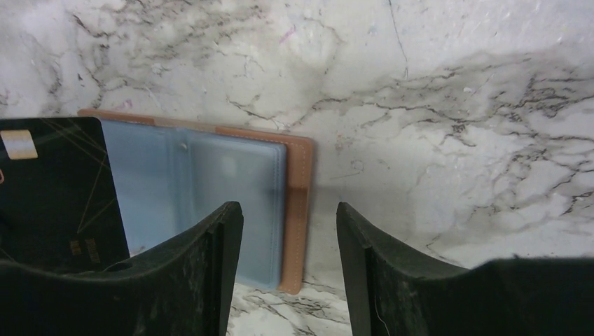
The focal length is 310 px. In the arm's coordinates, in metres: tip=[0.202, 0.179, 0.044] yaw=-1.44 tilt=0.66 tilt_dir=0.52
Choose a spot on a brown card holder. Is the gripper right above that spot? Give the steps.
Brown card holder: pixel (300, 145)
Spot straight below the gripper: (303, 190)
Offset right in the image ~ -0.002 m
Offset up in the image ~ 0.026 m
Image right, in the arm's axes = (cos(yaw), sin(yaw)) = (cos(-1.44), sin(-1.44)) = (0.130, -0.991)
Image up, in the arm's axes = (-sin(yaw), cos(yaw)) = (0.991, 0.130)
Move = offset right * image right + offset up * image up = -0.002 * (0.130, -0.991) + 0.026 * (0.991, 0.130) = (0.026, 0.005) m
Goal = tip + move = (0.202, 0.179) + (0.026, 0.005) = (0.228, 0.184) m
Distance to move = sqrt(0.026**2 + 0.005**2) = 0.026 m
Lined up (within 0.02 m)? 0.026 >= 0.02, so no
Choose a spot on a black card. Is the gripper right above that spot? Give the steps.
Black card: pixel (62, 236)
Spot straight below the gripper: (303, 190)
Offset right in the image ~ -0.085 m
Offset up in the image ~ -0.002 m
Image right, in the arm's axes = (cos(yaw), sin(yaw)) = (cos(-1.44), sin(-1.44)) = (0.130, -0.991)
Image up, in the arm's axes = (-sin(yaw), cos(yaw)) = (0.991, 0.130)
Move = offset right * image right + offset up * image up = -0.085 * (0.130, -0.991) + (-0.002) * (0.991, 0.130) = (-0.013, 0.084) m
Goal = tip + move = (0.202, 0.179) + (-0.013, 0.084) = (0.189, 0.263) m
Distance to move = sqrt((-0.013)**2 + 0.084**2) = 0.085 m
Lined up (within 0.02 m)? 0.085 >= 0.02, so no
